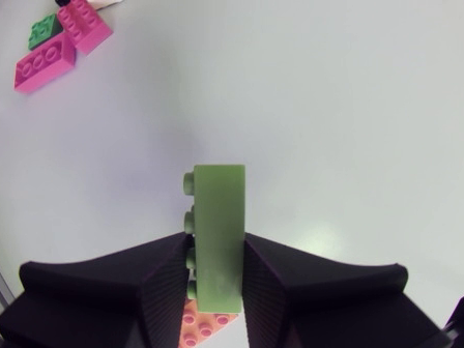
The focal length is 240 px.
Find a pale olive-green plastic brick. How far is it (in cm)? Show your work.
Location: (219, 234)
Edges: (194, 239), (243, 239)
Size in the image = 243 − 194 = 49 px
Real size ≈ 2.2 cm
Depth = focal length × real size ÷ size in the image = 240 × 2.2 ÷ 49 = 10.8 cm
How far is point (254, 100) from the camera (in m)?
0.16
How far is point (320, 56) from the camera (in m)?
0.15
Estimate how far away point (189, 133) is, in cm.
15.8
